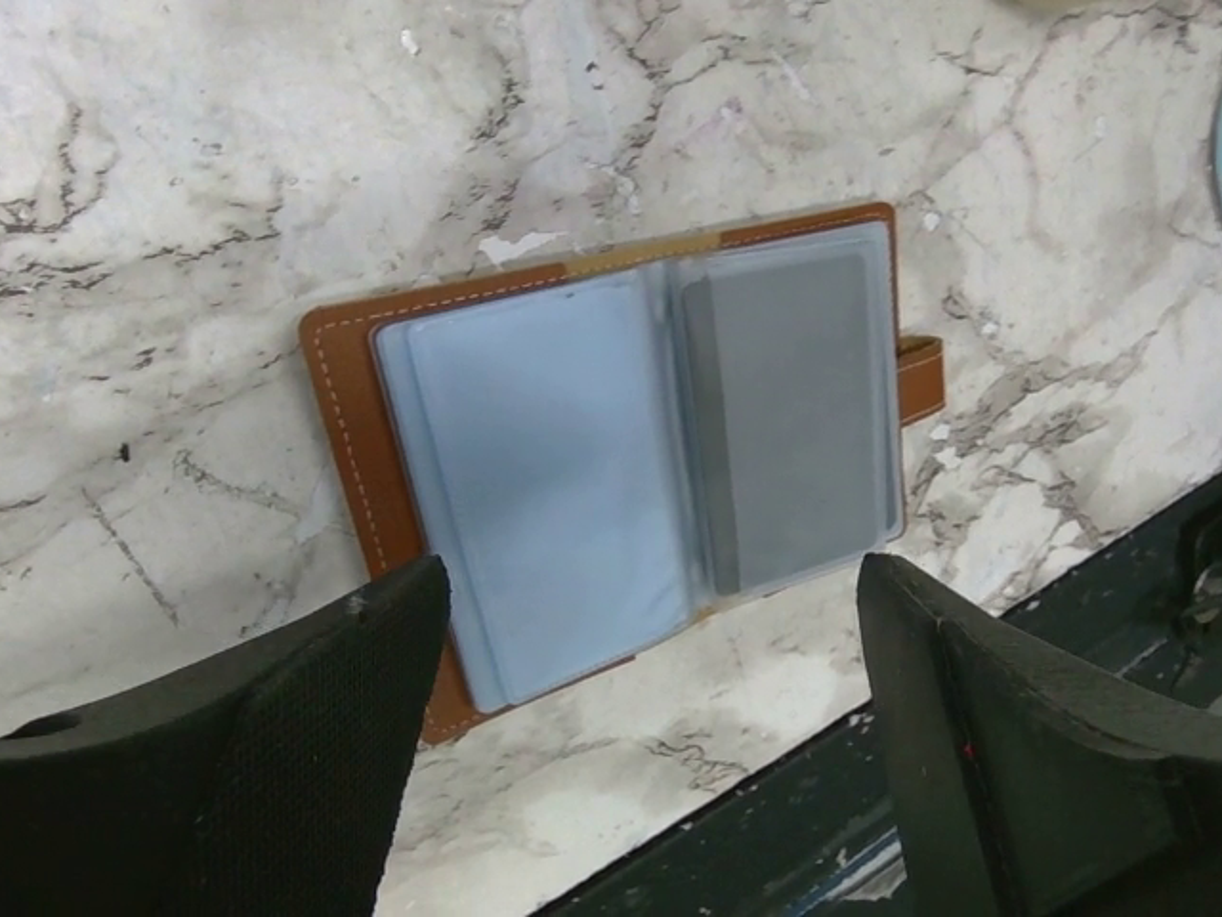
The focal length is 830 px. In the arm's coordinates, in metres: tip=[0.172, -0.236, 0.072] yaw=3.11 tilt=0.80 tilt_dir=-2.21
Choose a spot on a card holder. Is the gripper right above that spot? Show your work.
Card holder: at (627, 421)
Spot straight below the gripper: (547, 504)
Gap right in the image ≈ 0.020 m
Gap up in the image ≈ 0.018 m
Image right, in the arm's axes = (cos(yaw), sin(yaw)) = (cos(3.11), sin(3.11)) = (-1.000, 0.032)
Image up, in the arm's axes = (-sin(yaw), cos(yaw)) = (-0.032, -1.000)
Move = gap right * image right + gap up * image up = 0.020 * (-1.000, 0.032) + 0.018 * (-0.032, -1.000) = (-0.021, -0.017) m
New position = tip + move = (0.172, -0.236) + (-0.021, -0.017) = (0.151, -0.253) m
Length of the move = sqrt((-0.021)^2 + (-0.017)^2) = 0.027 m
Lined up (within 0.02 m)? 0.027 >= 0.02, so no
